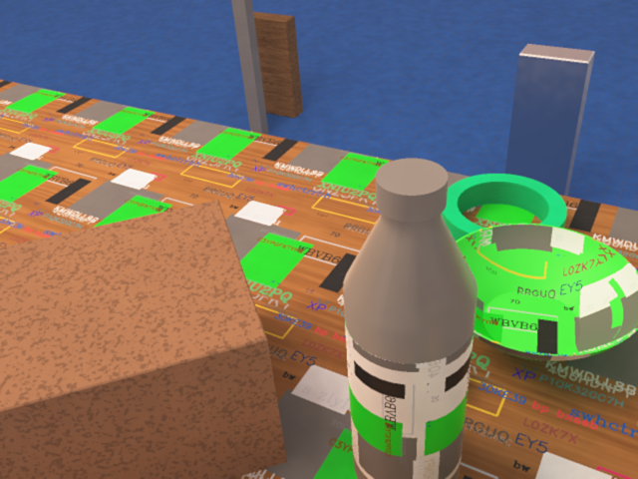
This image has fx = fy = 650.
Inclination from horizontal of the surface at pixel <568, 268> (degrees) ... 45
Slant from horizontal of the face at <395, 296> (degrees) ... 65
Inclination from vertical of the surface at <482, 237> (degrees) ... 29
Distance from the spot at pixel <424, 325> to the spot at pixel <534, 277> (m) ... 0.240
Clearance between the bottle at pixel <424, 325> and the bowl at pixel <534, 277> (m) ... 0.044
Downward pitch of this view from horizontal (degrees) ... 36
